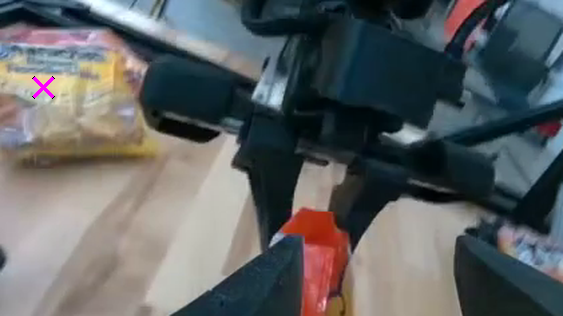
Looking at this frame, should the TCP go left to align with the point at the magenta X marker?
Yes.
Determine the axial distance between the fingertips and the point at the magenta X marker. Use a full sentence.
The remaining forward travel before the fingers are even with the point at the magenta X marker is 25.1 centimeters.
